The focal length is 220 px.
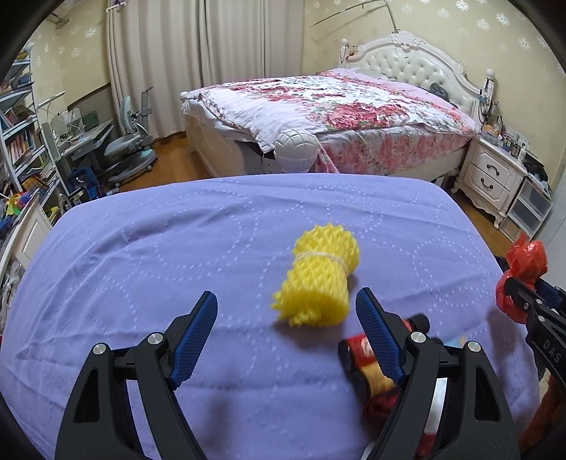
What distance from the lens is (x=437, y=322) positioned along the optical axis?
14.3 centimetres

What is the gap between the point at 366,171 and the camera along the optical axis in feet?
2.098

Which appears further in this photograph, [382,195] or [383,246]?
[382,195]

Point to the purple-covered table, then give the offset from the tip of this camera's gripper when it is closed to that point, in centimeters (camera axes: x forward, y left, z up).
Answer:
[177, 247], offset (7.7, 11.4, 2.5)

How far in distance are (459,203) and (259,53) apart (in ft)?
8.979

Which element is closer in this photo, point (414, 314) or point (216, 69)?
point (414, 314)

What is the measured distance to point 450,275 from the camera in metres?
0.172

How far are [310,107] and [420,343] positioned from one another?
25.22 inches

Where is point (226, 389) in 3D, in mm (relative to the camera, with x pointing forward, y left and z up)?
(117, 41, -103)

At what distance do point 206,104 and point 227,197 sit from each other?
0.916 meters

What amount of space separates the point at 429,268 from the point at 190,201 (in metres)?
0.285

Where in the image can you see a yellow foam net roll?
(320,278)

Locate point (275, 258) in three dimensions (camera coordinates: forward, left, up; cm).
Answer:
(19.7, 1.0, -1.9)

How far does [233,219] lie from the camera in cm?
23.4

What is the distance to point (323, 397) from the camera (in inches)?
4.48

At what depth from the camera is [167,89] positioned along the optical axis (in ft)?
5.788

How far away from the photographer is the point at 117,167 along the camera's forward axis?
1.636 m

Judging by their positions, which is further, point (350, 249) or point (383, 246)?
point (383, 246)

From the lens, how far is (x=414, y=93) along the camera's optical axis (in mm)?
1214
